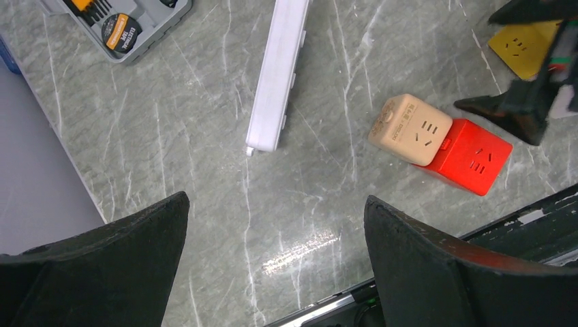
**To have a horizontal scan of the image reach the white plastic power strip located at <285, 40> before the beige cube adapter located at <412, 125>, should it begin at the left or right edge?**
Left

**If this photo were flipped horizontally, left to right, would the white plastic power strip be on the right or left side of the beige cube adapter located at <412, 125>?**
Right

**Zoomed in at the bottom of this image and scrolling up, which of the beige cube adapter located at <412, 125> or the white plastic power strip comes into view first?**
The beige cube adapter

